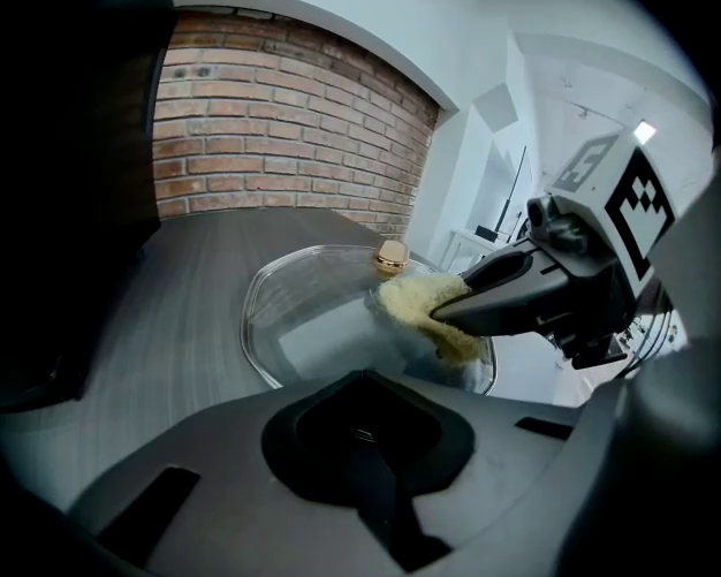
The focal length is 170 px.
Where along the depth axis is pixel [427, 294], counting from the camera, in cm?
Around 13.5cm.
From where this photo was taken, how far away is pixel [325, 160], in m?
Depth: 0.562m.
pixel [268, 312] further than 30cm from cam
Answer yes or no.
No
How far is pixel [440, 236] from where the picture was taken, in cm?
99.5cm.
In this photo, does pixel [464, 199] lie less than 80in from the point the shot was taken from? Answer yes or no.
Yes
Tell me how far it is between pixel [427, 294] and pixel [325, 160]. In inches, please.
Close to 26.6in.
